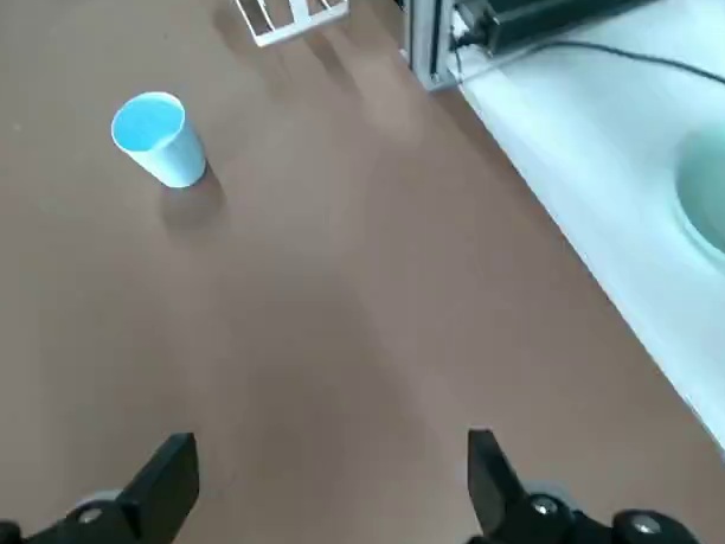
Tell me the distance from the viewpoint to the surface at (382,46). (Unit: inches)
22.9
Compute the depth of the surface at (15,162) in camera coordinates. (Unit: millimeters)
566
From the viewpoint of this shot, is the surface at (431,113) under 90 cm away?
Yes
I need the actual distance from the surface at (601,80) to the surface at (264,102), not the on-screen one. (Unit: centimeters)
40.4
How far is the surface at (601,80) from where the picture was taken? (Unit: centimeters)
54.0
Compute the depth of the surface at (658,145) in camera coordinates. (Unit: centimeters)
49.9
